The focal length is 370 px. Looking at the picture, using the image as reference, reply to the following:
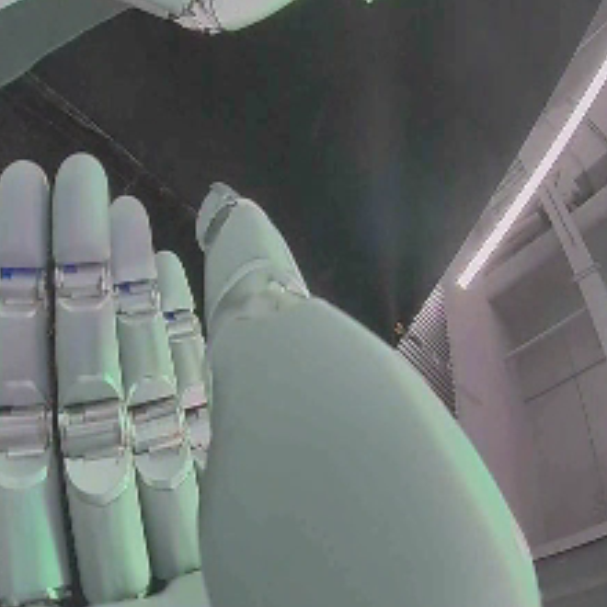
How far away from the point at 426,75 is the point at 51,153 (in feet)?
3.068

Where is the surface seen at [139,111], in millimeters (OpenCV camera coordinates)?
(-379, -368, 787)

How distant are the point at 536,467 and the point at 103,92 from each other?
2889 millimetres

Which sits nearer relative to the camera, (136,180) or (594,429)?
(136,180)

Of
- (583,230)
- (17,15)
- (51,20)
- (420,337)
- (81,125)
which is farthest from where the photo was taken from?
(583,230)

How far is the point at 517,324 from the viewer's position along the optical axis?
280.4 cm

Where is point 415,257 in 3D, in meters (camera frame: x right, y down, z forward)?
(0.372, -0.123, 1.215)

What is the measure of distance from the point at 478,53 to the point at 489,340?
2.015 m

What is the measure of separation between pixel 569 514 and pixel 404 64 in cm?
237.2

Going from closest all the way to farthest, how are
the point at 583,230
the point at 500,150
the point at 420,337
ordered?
the point at 500,150 → the point at 420,337 → the point at 583,230

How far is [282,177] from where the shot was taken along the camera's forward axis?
3.221 ft

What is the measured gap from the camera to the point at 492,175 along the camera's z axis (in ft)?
3.599

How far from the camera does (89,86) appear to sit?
718mm

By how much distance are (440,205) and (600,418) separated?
2.002 meters

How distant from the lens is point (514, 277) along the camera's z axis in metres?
2.837

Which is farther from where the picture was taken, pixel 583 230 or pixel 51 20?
pixel 583 230

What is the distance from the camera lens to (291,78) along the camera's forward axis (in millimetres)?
842

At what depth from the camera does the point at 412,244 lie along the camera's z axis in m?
1.184

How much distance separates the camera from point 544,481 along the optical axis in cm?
214.5

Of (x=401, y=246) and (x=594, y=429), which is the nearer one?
(x=401, y=246)

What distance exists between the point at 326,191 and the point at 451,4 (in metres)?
0.527

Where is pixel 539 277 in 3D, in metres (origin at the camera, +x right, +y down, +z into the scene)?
(1.971, -0.202, 2.788)

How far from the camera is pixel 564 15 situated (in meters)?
0.854
